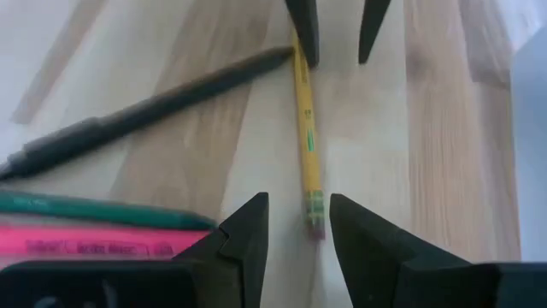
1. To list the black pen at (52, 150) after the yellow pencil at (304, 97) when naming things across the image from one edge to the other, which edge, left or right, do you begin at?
right
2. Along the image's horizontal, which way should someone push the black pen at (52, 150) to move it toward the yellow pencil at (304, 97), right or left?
right
